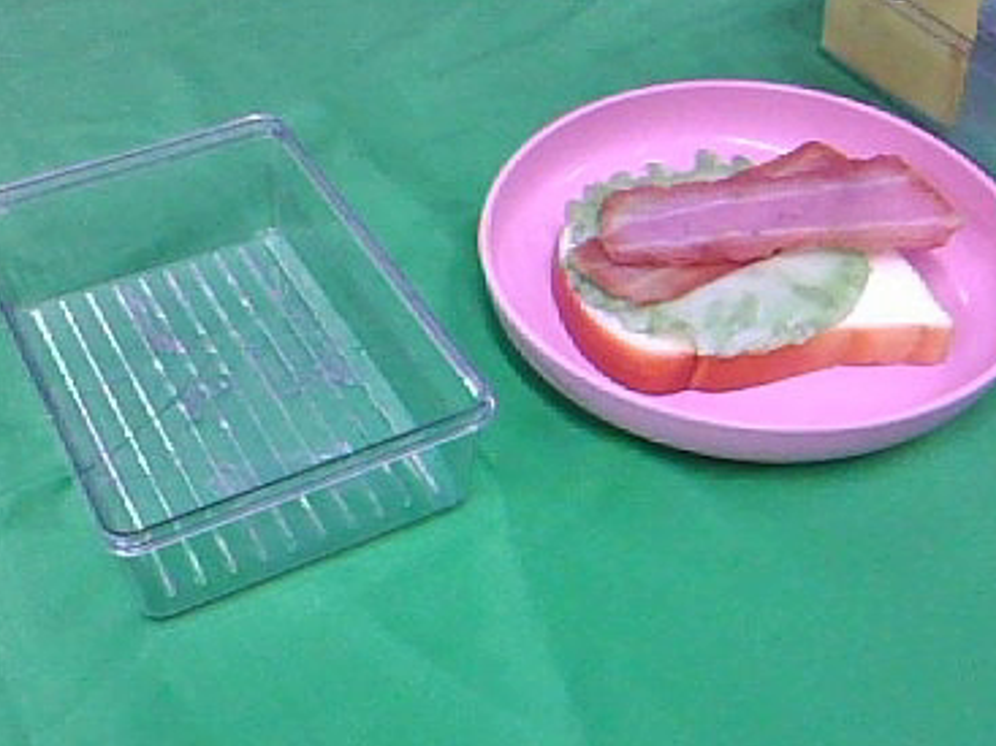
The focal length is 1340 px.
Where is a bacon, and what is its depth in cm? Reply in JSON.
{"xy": [812, 193], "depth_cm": 52.7}
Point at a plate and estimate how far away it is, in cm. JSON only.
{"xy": [989, 275], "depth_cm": 51.8}
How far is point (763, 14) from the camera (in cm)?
67.9
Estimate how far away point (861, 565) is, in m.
0.450
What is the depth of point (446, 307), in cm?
53.8
